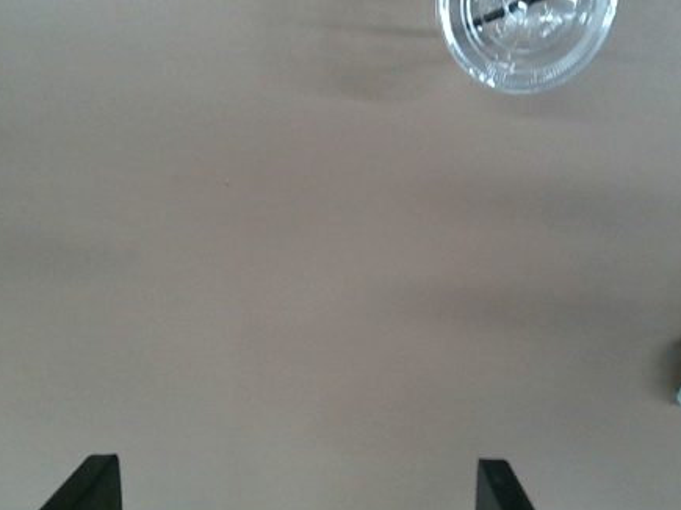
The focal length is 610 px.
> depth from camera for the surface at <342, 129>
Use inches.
From the viewpoint of this photo, the surface at <342, 129> is 19.5 in away.
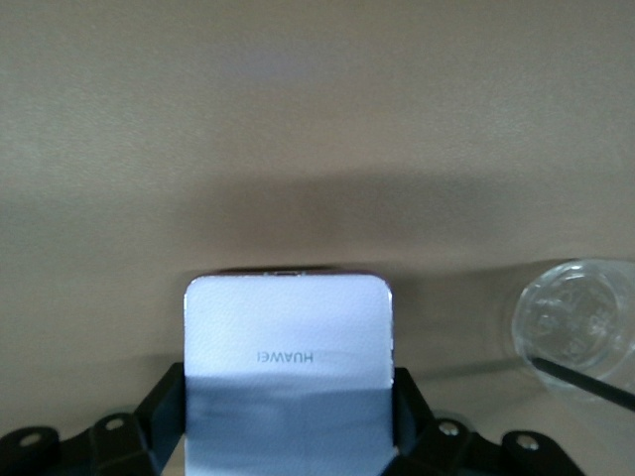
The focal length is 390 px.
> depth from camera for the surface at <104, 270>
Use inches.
From the viewpoint of this photo, the surface at <104, 270> is 6.2 in away.
